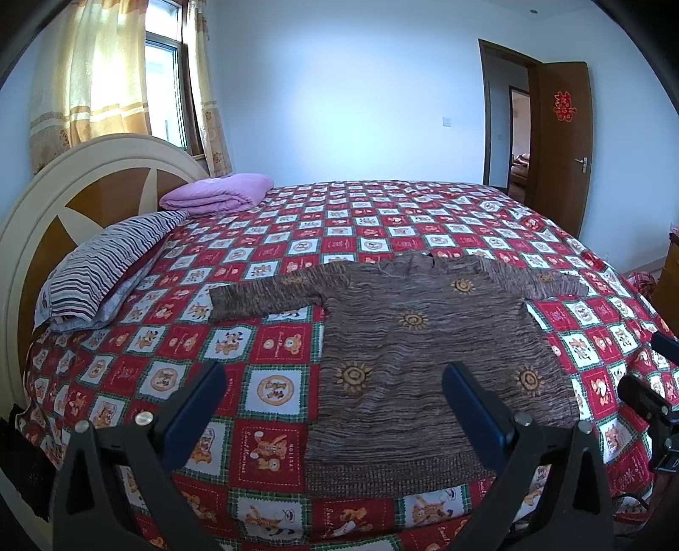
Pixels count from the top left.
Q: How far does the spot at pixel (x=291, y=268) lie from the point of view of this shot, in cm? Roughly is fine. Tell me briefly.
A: 64 centimetres from the camera.
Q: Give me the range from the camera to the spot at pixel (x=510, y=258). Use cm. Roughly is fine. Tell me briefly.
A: Estimated at 60 centimetres.
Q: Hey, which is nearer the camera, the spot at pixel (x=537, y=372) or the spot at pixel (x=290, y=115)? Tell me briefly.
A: The spot at pixel (x=537, y=372) is closer.
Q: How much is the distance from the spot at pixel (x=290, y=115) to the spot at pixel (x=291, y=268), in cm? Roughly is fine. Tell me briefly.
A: Approximately 203 centimetres.
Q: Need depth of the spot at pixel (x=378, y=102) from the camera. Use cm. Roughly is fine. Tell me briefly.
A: It's 189 centimetres away.
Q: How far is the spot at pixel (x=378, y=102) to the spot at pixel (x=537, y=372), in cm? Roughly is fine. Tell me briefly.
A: The distance is about 242 centimetres.
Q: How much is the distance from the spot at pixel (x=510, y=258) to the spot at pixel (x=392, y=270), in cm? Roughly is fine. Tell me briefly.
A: Roughly 36 centimetres in a straight line.
